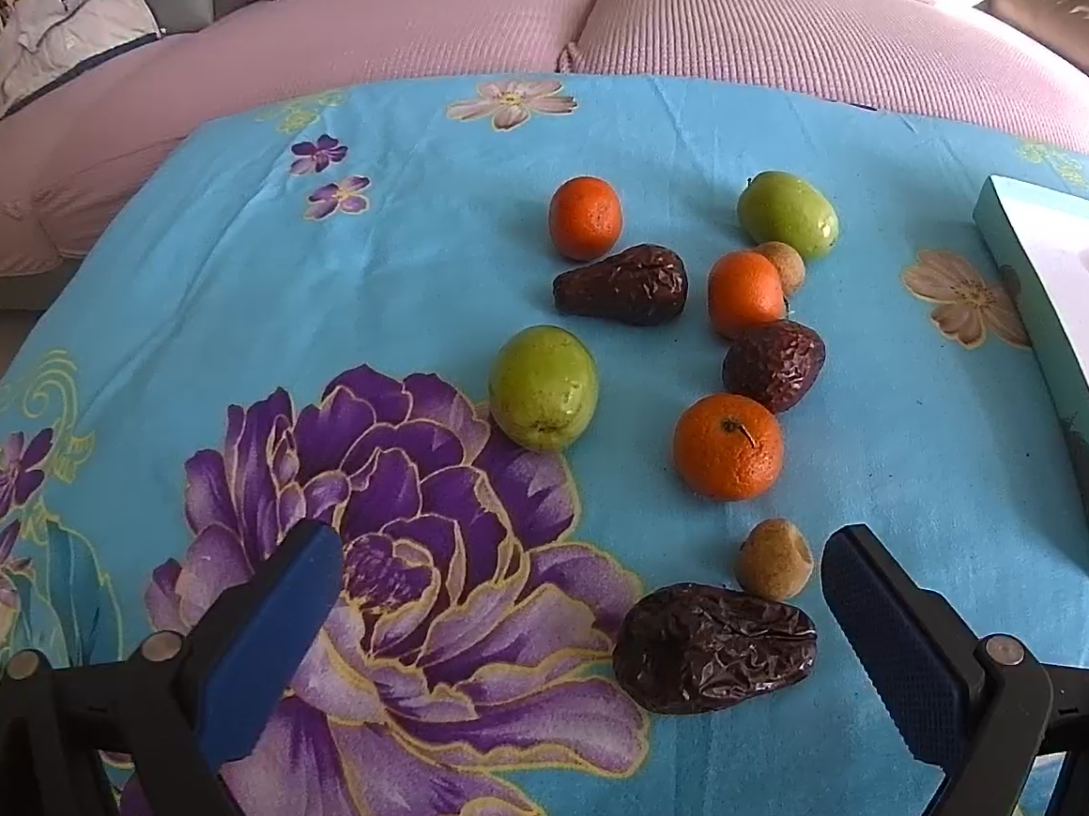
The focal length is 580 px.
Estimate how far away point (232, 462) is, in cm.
19.4
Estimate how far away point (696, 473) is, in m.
0.178
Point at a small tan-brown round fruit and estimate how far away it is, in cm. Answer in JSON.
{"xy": [774, 564], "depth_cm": 15.2}
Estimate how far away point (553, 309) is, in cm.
24.8
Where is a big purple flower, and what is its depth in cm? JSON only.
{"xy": [461, 644], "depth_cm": 15.5}
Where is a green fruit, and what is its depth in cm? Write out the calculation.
Position in the image: (544, 382)
Edges: (543, 325), (543, 450)
Span in pixels = 450 − 325 = 125 px
Actual span ≈ 4.3 cm
Distance from the camera = focal length × actual span ÷ span in pixels = 580 × 4.3 ÷ 125 = 20.0 cm
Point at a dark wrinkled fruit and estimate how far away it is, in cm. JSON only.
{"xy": [696, 648], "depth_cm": 12.8}
